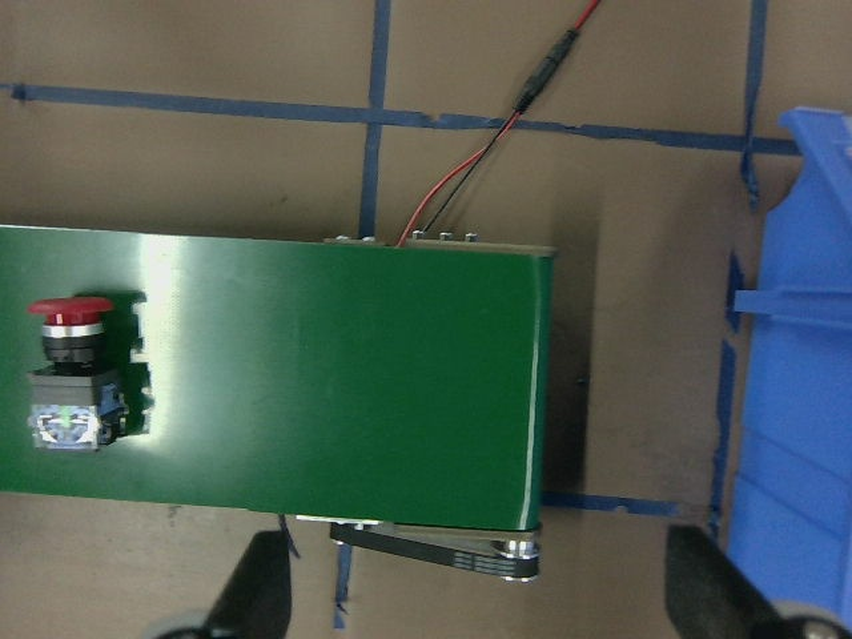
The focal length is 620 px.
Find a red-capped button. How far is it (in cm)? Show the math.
Pixel: (67, 312)
Edges: (29, 311), (101, 311)
Span in pixels = 101 - 29 = 72 px
Actual span ≈ 4.0 cm
Distance = focal length * actual span / span in pixels = 620 * 4.0 / 72 = 34.4 cm
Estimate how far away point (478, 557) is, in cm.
34.2
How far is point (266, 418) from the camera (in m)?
0.343
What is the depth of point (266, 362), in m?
0.342
